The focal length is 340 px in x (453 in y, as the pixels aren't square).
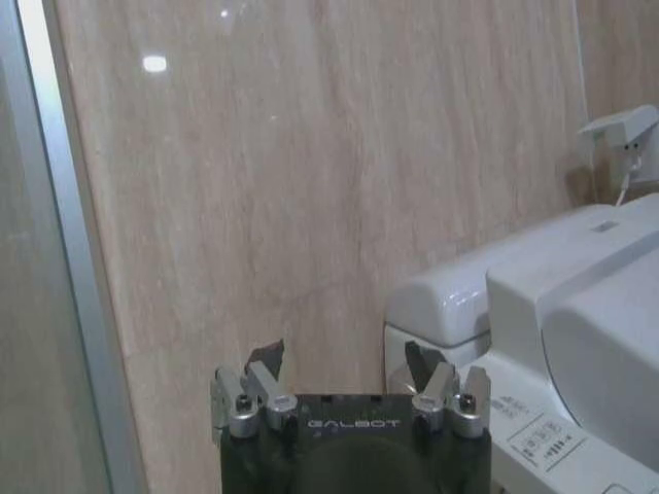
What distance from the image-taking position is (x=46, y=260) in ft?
1.198

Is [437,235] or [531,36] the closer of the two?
[437,235]

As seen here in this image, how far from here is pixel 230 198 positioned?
18.73 inches

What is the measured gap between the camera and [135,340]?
1.396 feet

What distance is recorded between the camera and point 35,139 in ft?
1.198

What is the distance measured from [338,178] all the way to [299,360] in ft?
0.737

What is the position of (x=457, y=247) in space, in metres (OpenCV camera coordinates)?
(0.238, -0.008, 0.647)

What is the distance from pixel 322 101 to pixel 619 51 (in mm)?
729

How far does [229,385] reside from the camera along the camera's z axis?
0.496ft

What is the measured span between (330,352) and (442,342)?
185 millimetres

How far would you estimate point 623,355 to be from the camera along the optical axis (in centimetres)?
26.4

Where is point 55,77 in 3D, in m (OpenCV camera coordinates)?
(-0.313, -0.148, 0.372)

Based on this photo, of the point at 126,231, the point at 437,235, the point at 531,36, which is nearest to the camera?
the point at 126,231

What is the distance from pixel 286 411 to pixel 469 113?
65.5 centimetres

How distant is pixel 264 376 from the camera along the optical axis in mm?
155

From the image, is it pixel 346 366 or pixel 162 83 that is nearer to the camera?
pixel 162 83

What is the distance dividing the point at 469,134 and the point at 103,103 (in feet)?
2.002

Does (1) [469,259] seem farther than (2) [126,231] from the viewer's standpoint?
Yes

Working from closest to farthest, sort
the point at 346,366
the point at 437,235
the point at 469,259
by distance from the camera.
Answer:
the point at 469,259
the point at 346,366
the point at 437,235

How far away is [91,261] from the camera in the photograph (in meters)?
0.387

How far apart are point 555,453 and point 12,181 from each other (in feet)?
1.821

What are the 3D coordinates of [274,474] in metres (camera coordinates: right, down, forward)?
(-0.021, 0.058, 0.117)

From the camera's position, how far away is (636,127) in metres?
0.662
